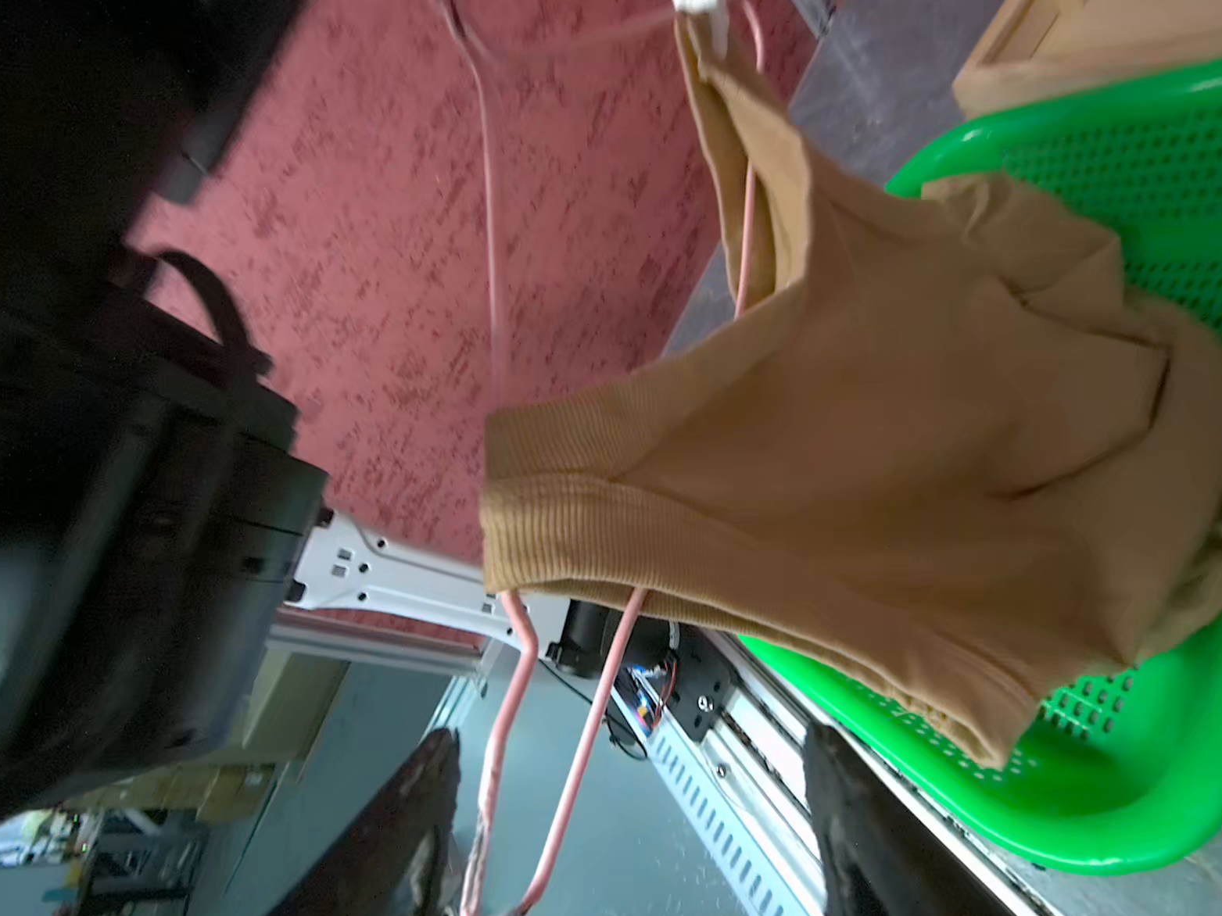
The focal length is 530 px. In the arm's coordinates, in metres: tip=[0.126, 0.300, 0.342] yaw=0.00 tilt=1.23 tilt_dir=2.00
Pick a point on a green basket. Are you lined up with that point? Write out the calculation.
Green basket: at (1101, 836)
Where the gripper would land if it went straight down: (1053, 798)
Error right in the image: about 0.016 m
Error up in the image: about -0.012 m
Image right, in the arm's axes = (cos(yaw), sin(yaw)) = (cos(0.00), sin(0.00)) = (1.000, 0.000)
Image up, in the arm's axes = (-sin(yaw), cos(yaw)) = (0.000, 1.000)
Move = error right * image right + error up * image up = 0.016 * (1.000, 0.000) + (-0.012) * (0.000, 1.000) = (0.016, -0.012) m
Target = tip + move = (0.126, 0.300) + (0.016, -0.012) = (0.142, 0.288) m
Distance to move = sqrt(0.016^2 + (-0.012)^2) = 0.02000 m
Lined up (within 0.02 m)? 0.02000 >= 0.02, so no
